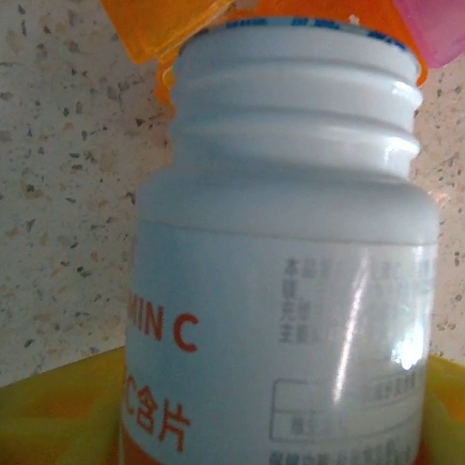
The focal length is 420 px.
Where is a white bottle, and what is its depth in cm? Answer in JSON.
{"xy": [282, 297], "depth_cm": 4.8}
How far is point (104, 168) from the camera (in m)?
0.11
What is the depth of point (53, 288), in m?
0.11
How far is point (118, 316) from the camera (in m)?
0.12
